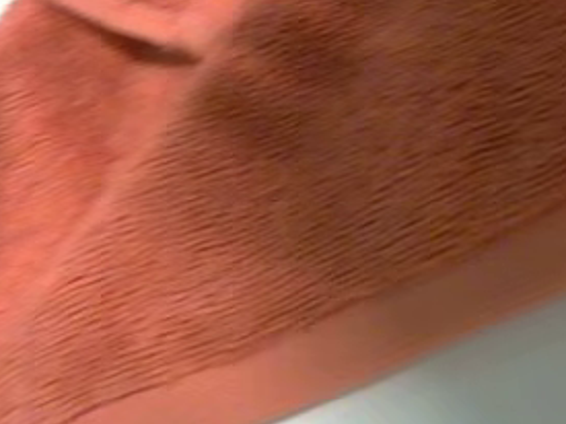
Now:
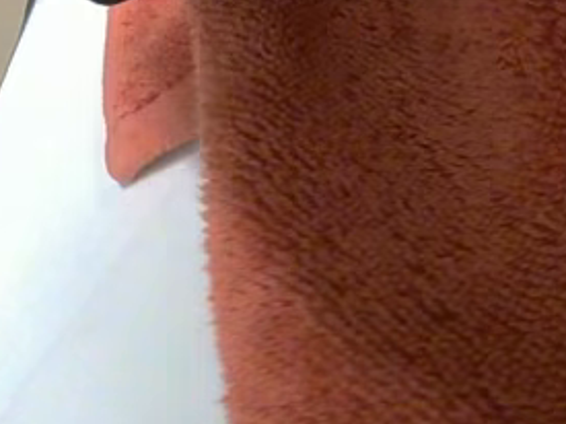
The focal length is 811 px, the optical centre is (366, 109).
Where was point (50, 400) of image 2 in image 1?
out of view
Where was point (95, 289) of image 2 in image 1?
out of view
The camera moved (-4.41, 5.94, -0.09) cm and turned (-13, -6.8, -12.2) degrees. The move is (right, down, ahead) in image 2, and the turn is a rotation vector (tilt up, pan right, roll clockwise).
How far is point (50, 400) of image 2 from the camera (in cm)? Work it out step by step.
In image 1: out of view, so can't triangulate
Depth ≈ 16.3 cm
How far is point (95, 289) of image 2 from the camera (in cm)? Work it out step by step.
In image 1: out of view, so can't triangulate
Depth ≈ 17.4 cm
